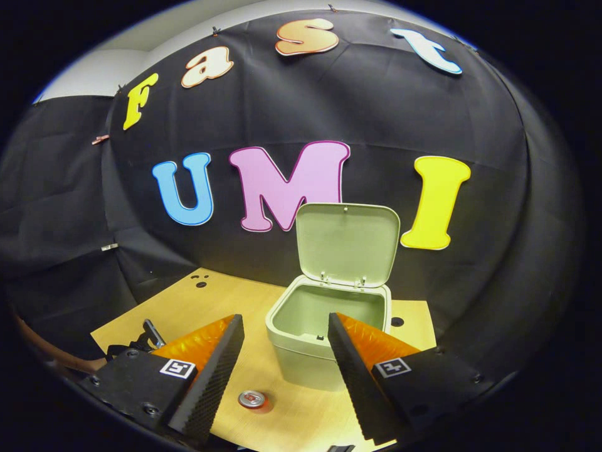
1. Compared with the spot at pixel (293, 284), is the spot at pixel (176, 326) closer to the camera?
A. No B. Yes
A
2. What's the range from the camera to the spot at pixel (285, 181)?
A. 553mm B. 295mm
A
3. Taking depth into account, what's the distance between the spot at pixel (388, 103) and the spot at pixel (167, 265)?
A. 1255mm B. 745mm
A
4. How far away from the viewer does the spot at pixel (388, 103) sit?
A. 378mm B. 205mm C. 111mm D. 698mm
A
